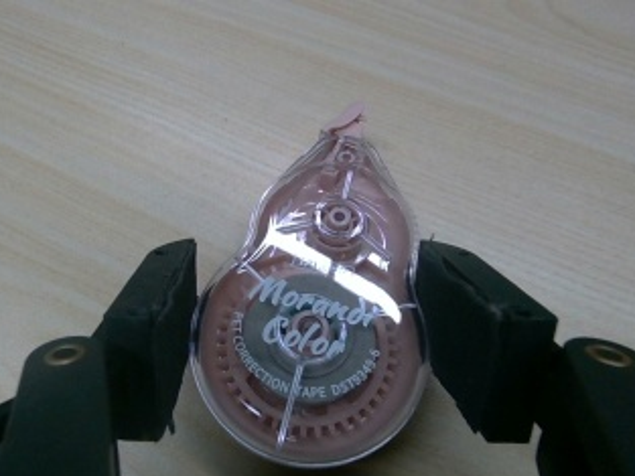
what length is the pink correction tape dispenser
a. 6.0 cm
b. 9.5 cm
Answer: a
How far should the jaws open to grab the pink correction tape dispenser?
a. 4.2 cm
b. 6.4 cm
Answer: a
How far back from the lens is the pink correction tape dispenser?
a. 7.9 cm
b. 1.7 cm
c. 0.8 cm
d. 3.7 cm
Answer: a
